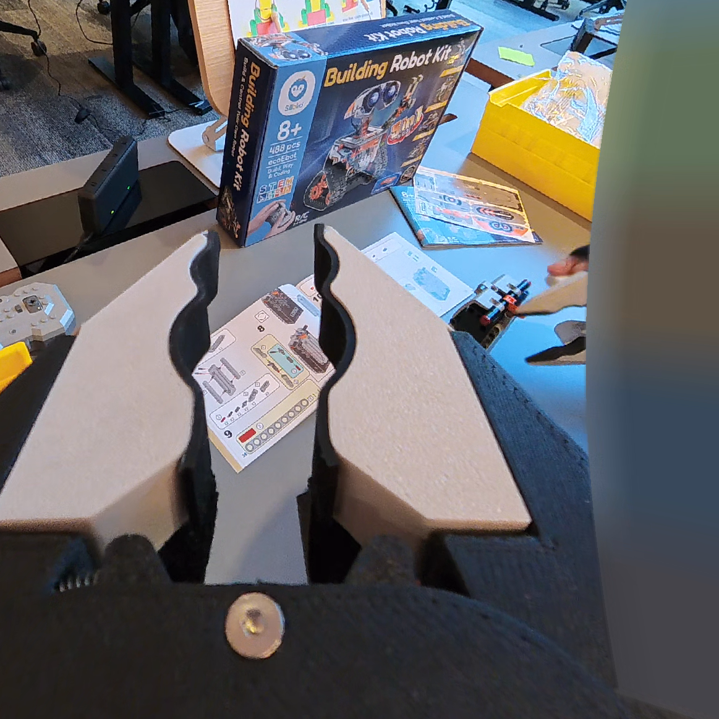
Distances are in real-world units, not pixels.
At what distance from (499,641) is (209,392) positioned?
41.9 centimetres

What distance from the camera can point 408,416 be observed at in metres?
0.08

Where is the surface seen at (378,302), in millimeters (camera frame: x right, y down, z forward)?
(3, -13, 104)

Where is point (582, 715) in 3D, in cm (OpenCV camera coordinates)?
(1.8, 3.0, 5.4)

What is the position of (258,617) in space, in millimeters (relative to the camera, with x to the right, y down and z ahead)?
(-11, 26, 56)

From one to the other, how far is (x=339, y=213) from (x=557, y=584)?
629 mm

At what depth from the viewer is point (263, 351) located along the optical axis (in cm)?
48.2

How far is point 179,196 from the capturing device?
58.7 cm

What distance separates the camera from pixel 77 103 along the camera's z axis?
176.2 centimetres

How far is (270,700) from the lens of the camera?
0.05 m

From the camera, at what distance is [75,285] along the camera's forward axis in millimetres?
466

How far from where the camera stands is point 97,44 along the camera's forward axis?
6.857ft

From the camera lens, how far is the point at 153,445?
0.236 feet

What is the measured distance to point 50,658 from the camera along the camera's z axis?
0.05 m
